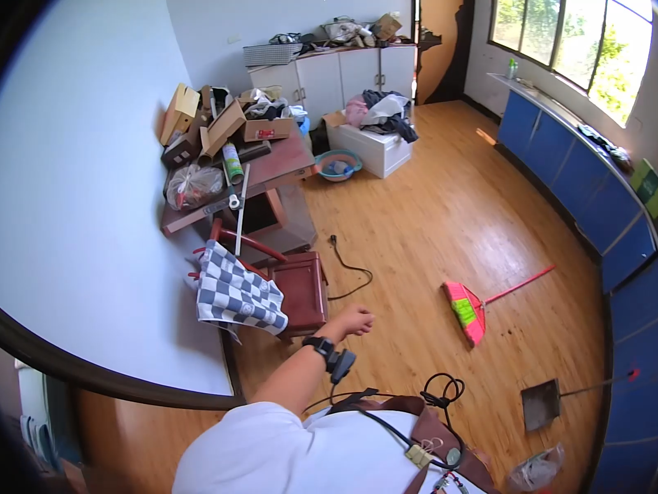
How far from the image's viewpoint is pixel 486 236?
145.9 centimetres

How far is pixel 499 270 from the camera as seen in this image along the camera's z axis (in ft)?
4.307

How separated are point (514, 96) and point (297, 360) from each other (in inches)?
91.15

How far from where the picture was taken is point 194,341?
0.983m

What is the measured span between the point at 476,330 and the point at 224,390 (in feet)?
4.224

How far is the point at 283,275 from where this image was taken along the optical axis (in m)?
1.210

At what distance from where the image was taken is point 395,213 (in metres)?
1.660

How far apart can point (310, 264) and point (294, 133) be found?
2.148ft

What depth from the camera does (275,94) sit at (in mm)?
1681

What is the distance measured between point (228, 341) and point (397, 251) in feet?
3.677

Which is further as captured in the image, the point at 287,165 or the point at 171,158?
the point at 171,158

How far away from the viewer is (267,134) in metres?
1.113

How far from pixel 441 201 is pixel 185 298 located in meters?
1.710

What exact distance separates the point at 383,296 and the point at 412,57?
7.224 ft

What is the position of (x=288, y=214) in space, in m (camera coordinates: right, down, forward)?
(-0.260, -0.209, 1.593)

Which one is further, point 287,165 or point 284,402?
point 287,165

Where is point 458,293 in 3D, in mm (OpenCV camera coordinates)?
(707, 260, 1245)

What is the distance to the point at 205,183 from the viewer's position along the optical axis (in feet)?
3.208

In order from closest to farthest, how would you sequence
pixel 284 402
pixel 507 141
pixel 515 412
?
pixel 284 402 < pixel 515 412 < pixel 507 141

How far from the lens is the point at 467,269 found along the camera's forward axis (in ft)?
4.426

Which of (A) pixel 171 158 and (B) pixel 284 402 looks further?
(A) pixel 171 158

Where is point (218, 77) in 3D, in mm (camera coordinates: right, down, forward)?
(-989, -1425, 1647)

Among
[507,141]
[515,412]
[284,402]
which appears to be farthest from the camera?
[507,141]
